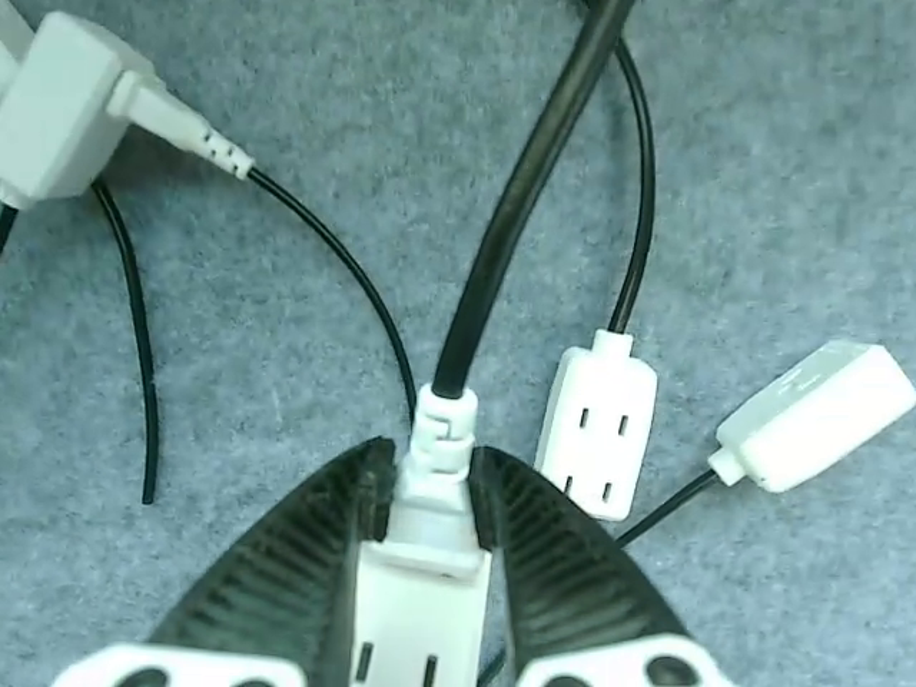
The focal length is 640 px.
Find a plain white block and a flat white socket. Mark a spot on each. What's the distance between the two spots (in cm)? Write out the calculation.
Plain white block: pixel (816, 415), depth ≈ 18.4 cm
Flat white socket: pixel (600, 427), depth ≈ 19.7 cm
Offset across the image ≈ 5.9 cm
Depth offset = 19.7 - 18.4 = 1.3 cm
Straight-line distance = sqrt(offset across the image^2 + depth offset^2) = sqrt(5.9^2 + 1.3^2) = 6.0 cm
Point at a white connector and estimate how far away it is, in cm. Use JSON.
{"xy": [435, 521], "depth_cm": 12.0}
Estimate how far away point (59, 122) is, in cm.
18.0
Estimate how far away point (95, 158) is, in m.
0.193
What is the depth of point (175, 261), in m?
0.222
